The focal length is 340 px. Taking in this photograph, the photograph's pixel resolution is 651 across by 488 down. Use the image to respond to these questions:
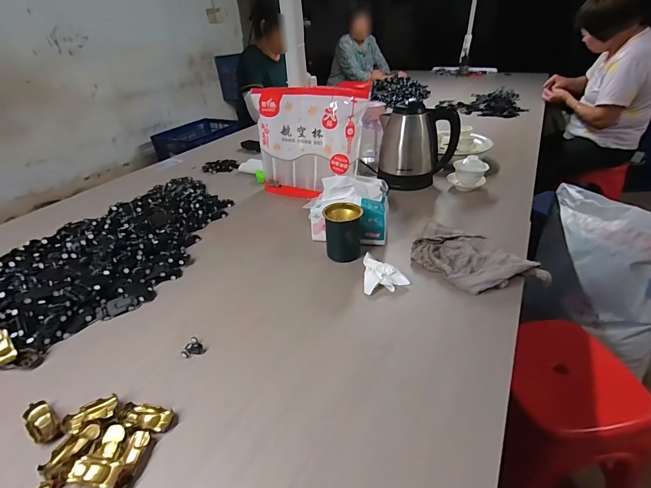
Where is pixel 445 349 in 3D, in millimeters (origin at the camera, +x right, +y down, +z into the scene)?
(175, 155, 504)

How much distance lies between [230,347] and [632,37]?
2020 mm

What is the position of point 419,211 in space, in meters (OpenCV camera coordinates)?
(0.234, -0.081, 0.853)

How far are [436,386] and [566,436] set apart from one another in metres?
0.442

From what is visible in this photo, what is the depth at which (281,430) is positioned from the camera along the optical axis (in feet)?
1.365

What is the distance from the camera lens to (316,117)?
83.7 centimetres

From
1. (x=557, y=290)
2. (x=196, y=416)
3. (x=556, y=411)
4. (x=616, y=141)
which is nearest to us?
(x=196, y=416)

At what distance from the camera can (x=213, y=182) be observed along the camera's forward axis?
108.3 cm

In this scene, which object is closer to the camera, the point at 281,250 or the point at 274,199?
the point at 281,250

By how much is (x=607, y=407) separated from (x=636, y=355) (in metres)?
0.460

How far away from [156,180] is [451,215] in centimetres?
92.4

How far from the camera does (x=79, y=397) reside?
463 mm

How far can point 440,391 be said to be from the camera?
17.52 inches

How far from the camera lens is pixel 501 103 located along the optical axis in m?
1.672

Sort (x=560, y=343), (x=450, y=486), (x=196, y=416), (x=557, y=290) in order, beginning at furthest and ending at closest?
1. (x=557, y=290)
2. (x=560, y=343)
3. (x=196, y=416)
4. (x=450, y=486)

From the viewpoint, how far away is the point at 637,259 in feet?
2.916

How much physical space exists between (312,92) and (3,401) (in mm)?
798

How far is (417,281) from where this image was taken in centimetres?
64.0

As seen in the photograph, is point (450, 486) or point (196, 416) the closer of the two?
point (450, 486)

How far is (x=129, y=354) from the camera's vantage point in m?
0.531

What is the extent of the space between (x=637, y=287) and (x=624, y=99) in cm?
106.7

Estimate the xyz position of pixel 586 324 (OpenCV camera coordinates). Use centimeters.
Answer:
(75.0, 23.2, 99.2)

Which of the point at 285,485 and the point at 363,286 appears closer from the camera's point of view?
the point at 285,485
